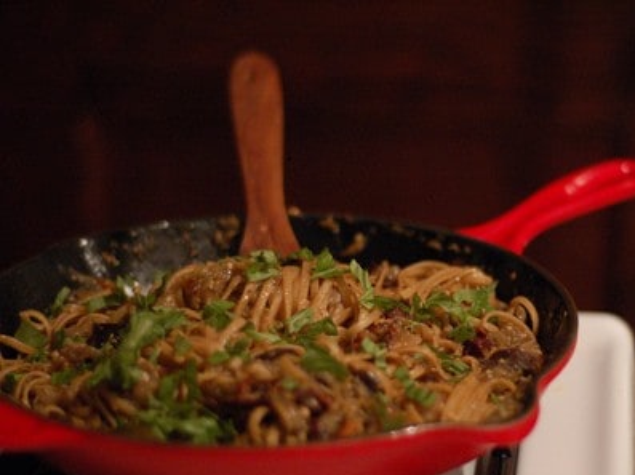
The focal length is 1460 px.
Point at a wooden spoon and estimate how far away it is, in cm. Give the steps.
Position in the image: (261, 152)
Edges: (251, 51), (269, 248)
Size in the image = √((269 - 251)² + (248 - 51)²) = 198 px
Real size ≈ 12.9 cm
Distance from the camera = focal length · real size / size in the image = 1460 · 12.9 / 198 = 95.1 cm
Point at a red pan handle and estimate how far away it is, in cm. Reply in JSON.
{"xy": [568, 202], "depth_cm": 95.1}
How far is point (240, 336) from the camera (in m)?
0.796
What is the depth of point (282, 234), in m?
0.958
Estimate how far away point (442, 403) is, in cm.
77.2
